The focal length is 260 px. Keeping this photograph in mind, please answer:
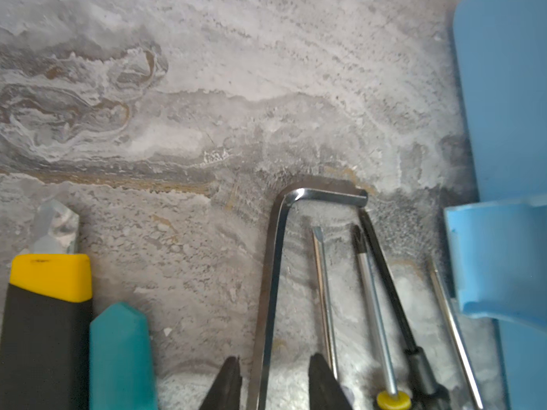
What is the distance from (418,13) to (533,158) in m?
0.092

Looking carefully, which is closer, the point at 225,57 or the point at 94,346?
the point at 94,346

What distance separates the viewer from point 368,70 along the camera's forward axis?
0.140m

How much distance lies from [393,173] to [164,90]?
121mm

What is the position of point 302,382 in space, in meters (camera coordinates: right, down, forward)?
(0.014, 0.080, 0.122)

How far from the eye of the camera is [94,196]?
126mm

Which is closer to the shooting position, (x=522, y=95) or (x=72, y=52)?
(x=522, y=95)

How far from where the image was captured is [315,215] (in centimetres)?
13.1

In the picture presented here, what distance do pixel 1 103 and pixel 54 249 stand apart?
0.073m

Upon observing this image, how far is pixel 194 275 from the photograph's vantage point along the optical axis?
12.5cm

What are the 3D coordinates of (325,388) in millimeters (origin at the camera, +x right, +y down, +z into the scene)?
(15, 49, 73)

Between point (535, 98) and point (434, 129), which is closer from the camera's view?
point (535, 98)

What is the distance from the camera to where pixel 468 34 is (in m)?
0.132

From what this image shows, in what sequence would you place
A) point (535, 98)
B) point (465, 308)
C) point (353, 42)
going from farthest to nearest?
point (353, 42) → point (465, 308) → point (535, 98)

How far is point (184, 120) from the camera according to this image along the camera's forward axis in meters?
0.132

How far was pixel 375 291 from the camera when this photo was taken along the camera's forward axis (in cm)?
12.3

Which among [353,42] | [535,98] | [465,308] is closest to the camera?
[535,98]

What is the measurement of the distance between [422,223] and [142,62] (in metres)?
0.159

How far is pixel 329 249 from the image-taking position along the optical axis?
0.426 ft

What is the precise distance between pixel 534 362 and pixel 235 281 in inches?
5.26

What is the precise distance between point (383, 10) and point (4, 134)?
0.643ft

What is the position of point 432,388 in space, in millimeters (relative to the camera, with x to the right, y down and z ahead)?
(72, 78, 115)

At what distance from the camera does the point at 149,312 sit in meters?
0.122
